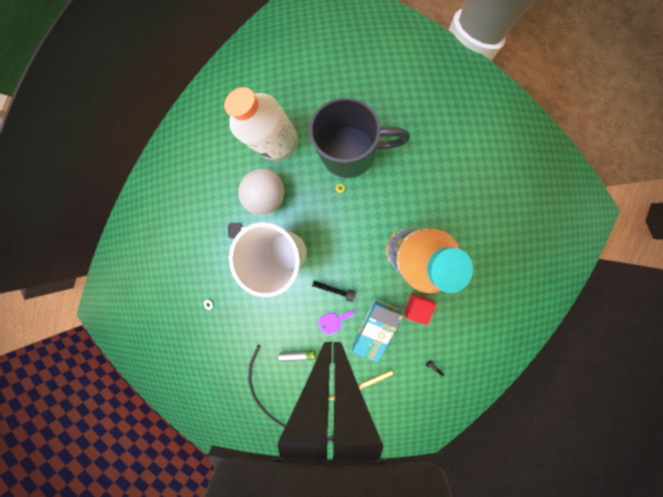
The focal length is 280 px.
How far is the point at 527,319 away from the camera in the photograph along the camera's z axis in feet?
1.084

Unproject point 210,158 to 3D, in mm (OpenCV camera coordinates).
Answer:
(-175, -130, 358)

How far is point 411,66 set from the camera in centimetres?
32.1

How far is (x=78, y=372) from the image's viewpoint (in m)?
0.369

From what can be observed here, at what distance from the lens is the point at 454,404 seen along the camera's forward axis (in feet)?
1.150

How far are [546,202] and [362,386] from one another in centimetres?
38.2

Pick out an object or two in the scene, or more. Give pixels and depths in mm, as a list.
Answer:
- ball (261, 192): 299 mm
- cup (266, 259): 341 mm
- block (420, 309): 316 mm
- bottle (440, 265): 169 mm
- box (376, 330): 324 mm
- bolt (332, 289): 343 mm

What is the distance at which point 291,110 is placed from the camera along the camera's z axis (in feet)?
1.123

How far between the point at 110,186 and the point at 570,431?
105.6cm

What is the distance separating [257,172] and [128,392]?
57.4 centimetres

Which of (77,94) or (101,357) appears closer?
(77,94)

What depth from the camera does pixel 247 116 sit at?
0.226m

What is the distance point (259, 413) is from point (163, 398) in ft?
0.679

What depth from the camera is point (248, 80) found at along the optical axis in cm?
34.5

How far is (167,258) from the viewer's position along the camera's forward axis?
0.377 meters

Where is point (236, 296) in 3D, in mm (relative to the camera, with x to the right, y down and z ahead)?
(-134, 68, 369)

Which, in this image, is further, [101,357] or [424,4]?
[101,357]

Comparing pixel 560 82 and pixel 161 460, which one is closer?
pixel 560 82
